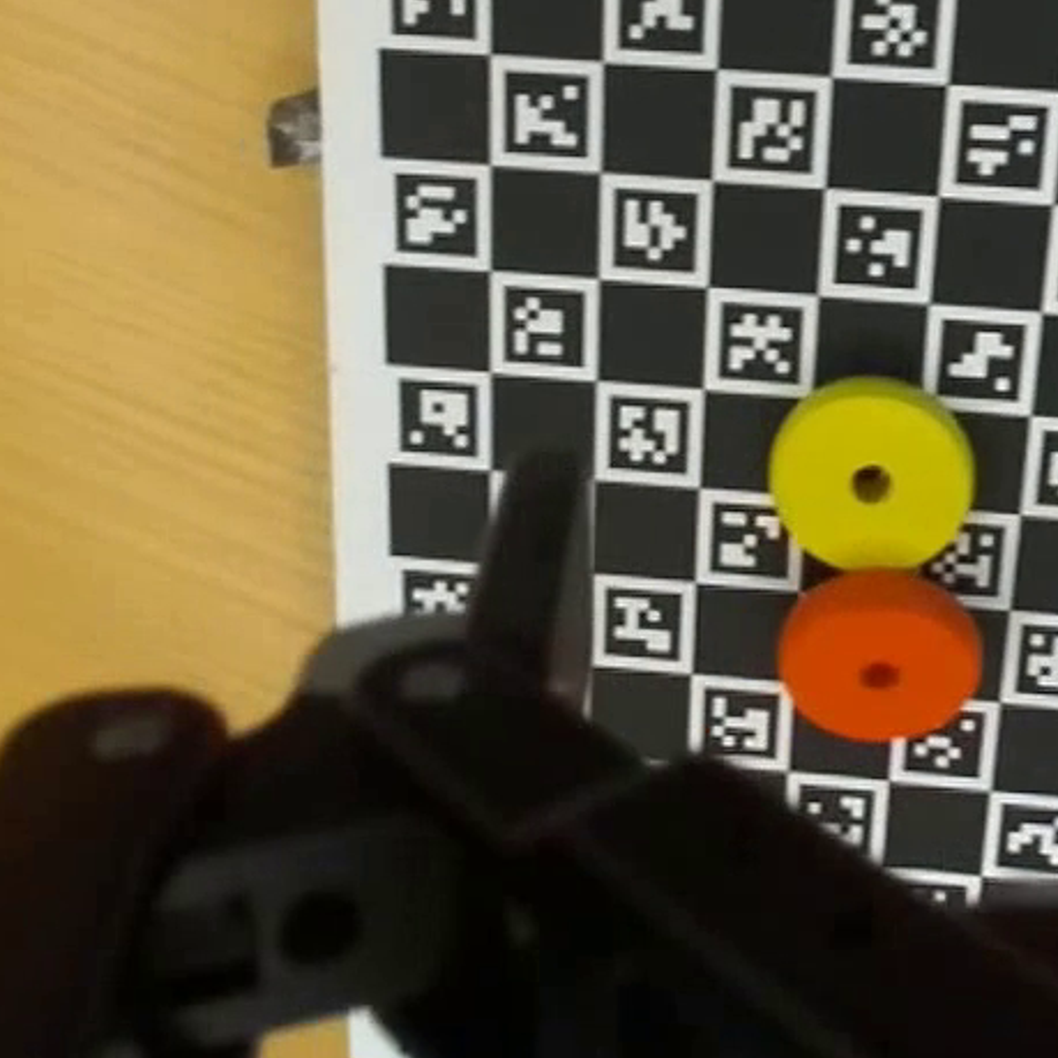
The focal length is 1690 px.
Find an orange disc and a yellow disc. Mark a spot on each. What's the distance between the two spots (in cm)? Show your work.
Orange disc: at (881, 639), depth: about 30.4 cm
Yellow disc: at (872, 448), depth: about 30.0 cm
Gap in the image plane: about 3.5 cm
Depth gap = 30.4 - 30.0 = 0.4 cm
Straight-line distance = sqrt(gap in the image plane^2 + depth gap^2) = sqrt(3.5^2 + 0.4^2) = 3.5 cm
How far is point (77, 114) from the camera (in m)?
0.330
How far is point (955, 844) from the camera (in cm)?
33.4
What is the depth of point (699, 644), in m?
0.326
